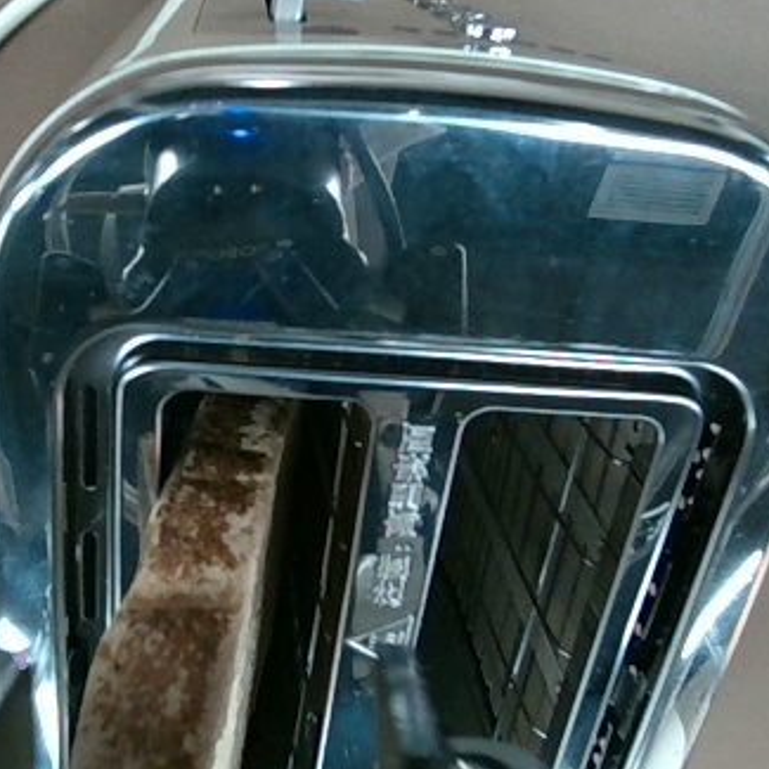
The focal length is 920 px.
Input: Would you disagree or agree with calling it a mistake to say the toaster is left of the gripper from the camera's view?
a: disagree
b: agree
Output: b: agree
Input: Which side of the image has the toaster in it, left or right?
a: left
b: right
Output: b: right
